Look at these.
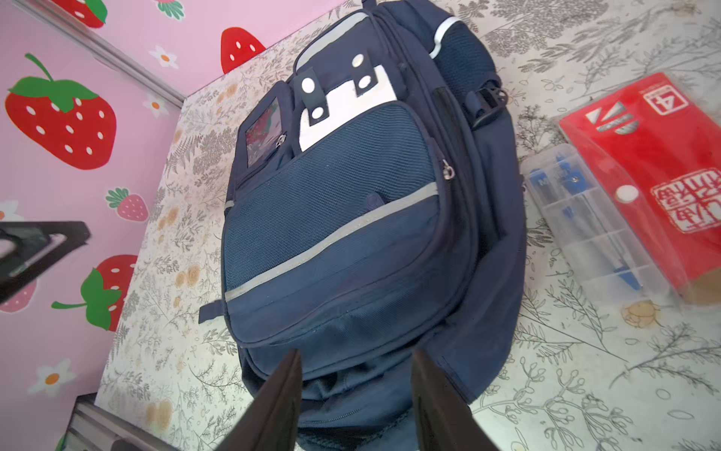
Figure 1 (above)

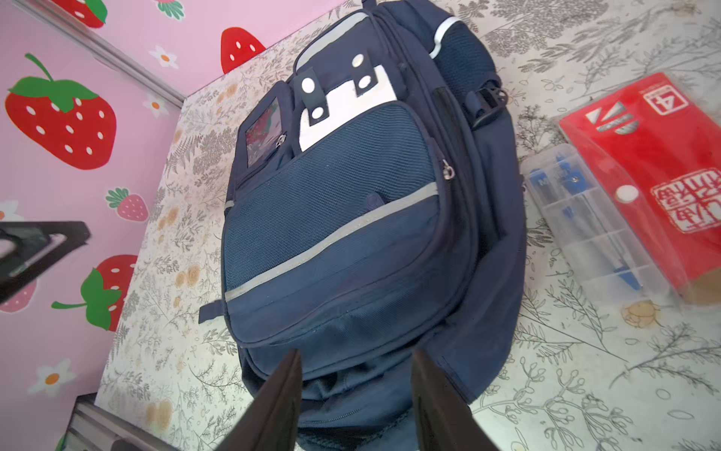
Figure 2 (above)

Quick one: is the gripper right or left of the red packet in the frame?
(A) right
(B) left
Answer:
B
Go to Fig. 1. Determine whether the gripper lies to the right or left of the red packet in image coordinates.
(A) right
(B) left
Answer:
B
